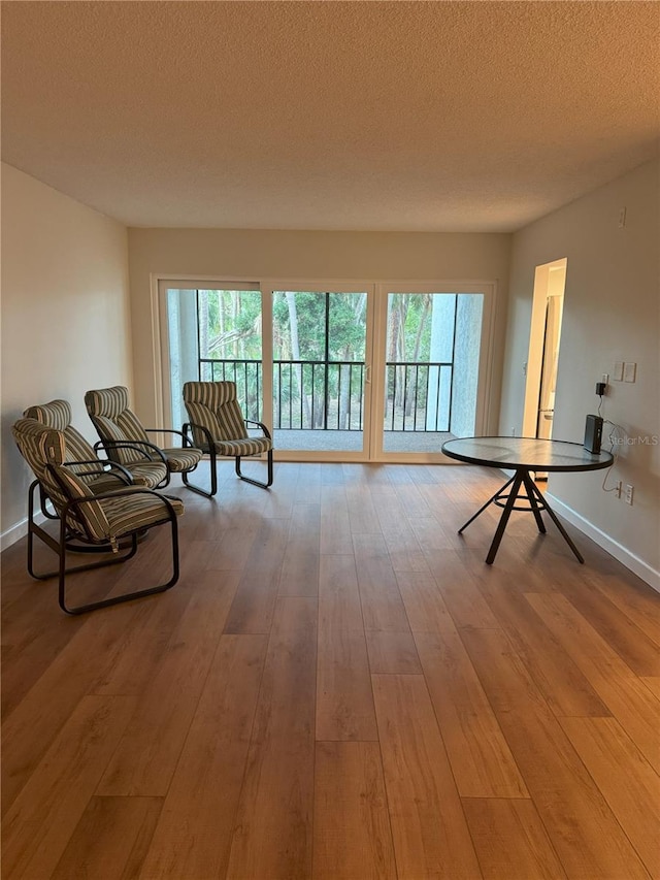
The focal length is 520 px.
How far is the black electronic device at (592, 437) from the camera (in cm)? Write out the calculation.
Edge pixels: (595, 414), (591, 454)
Physical span ≈ 25.3 cm
Span in the image = √((595 − 591)² + (454 − 414)²) = 40 px
Depth = focal length × physical span / span in the image = 520 × 25.3 / 40 = 328.9 cm
